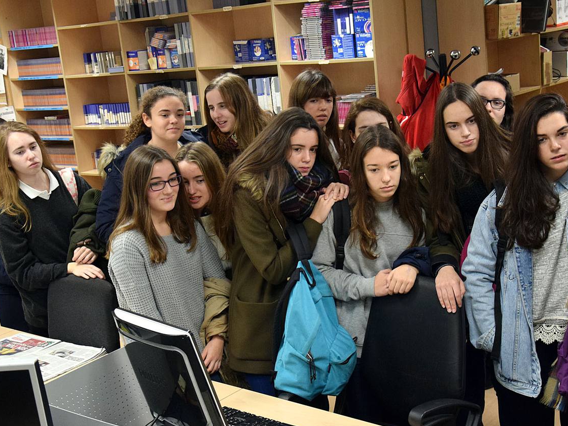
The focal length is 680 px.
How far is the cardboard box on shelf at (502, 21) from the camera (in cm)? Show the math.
Edge pixels: (502, 4), (502, 40)
Physical size ≈ 23.4 cm
Apparent size = 40 - 4 = 36 px
Distance = focal length × physical size / apparent size = 680 × 23.4 / 36 = 442.0 cm
